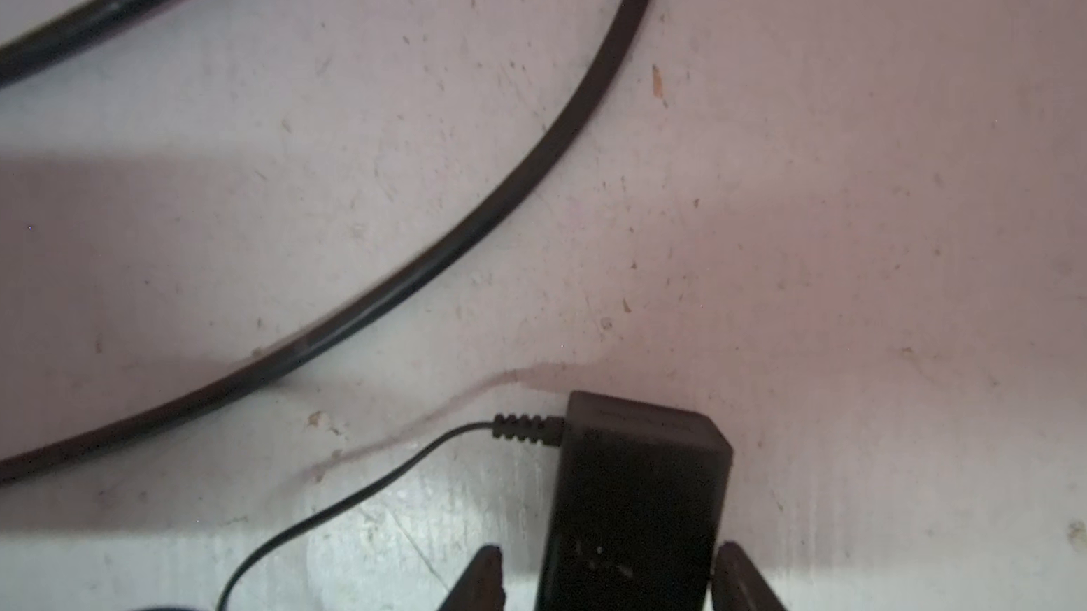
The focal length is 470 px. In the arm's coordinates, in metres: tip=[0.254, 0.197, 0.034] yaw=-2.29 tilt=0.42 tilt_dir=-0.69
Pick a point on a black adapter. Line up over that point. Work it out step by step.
Black adapter: pixel (631, 537)
Going straight down, the gripper lands at: (595, 571)
Error right in the picture ≈ 0.008 m
Error up in the picture ≈ 0.007 m
Picture right, in the arm's axes = (cos(yaw), sin(yaw)) = (cos(-2.29), sin(-2.29)) = (-0.659, -0.752)
Picture up, in the arm's axes = (-sin(yaw), cos(yaw)) = (0.752, -0.659)
Move = error right · picture right + error up · picture up = 0.008 · (-0.659, -0.752) + 0.007 · (0.752, -0.659) = (0.000, -0.011) m
Target = tip + move = (0.254, 0.197) + (0.000, -0.011) = (0.254, 0.186) m
Distance to move = √(0.000² + (-0.011)²) = 0.011 m
Already lined up (within 0.02 m)? 0.011 < 0.02, so yes
